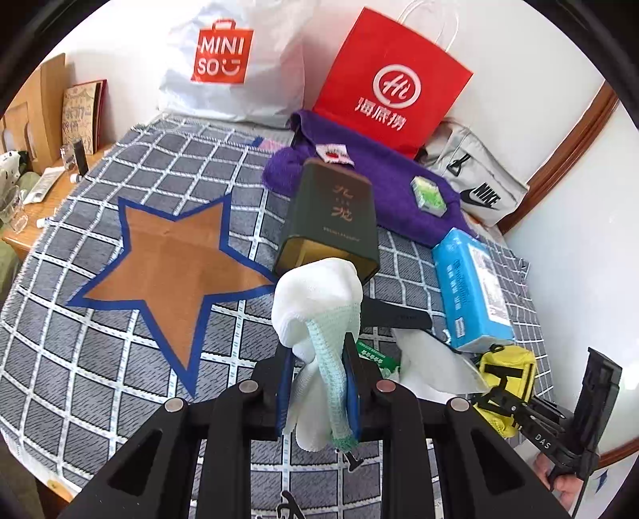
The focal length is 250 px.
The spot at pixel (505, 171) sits 41.9 centimeters from the camera.
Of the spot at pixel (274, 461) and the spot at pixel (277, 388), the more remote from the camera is the spot at pixel (274, 461).
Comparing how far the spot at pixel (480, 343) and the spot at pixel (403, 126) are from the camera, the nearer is the spot at pixel (480, 343).
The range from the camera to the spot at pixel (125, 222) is 17.9 centimeters.
